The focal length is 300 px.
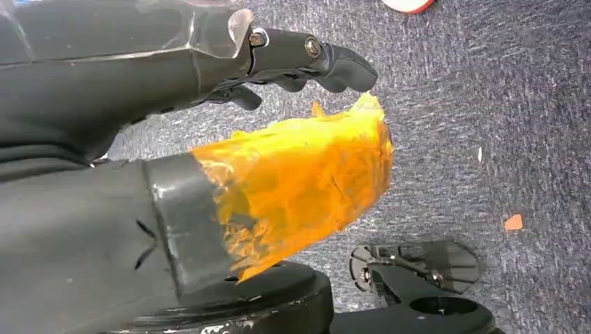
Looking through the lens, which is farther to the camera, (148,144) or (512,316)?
(148,144)

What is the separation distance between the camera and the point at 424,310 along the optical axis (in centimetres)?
24.5

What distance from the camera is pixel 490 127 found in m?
0.560

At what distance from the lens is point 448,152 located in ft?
1.956

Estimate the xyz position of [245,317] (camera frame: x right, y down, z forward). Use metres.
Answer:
(-0.020, 0.055, 0.110)

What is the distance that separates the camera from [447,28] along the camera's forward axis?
61.8 centimetres

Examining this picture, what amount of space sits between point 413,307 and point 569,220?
17.00 inches

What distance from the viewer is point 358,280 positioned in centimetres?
66.6

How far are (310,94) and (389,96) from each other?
209 millimetres

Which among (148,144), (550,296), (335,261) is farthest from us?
(148,144)

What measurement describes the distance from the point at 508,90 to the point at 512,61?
5.6 centimetres

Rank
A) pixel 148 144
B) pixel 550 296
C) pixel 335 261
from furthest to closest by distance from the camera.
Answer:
pixel 148 144 > pixel 335 261 > pixel 550 296

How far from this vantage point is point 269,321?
0.113 m

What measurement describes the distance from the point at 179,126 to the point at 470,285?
990 millimetres

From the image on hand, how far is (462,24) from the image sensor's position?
60.3 centimetres

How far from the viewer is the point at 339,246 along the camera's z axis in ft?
2.332

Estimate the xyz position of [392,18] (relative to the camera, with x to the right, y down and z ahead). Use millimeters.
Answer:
(213, -347, 683)

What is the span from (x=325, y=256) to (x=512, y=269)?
0.378 metres

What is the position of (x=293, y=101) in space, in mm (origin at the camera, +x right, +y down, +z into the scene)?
(-17, -183, 809)

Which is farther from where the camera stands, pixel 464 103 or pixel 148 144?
pixel 148 144

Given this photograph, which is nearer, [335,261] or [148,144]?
[335,261]

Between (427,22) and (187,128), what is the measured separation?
2.636 feet

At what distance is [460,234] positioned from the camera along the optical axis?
1.884 ft
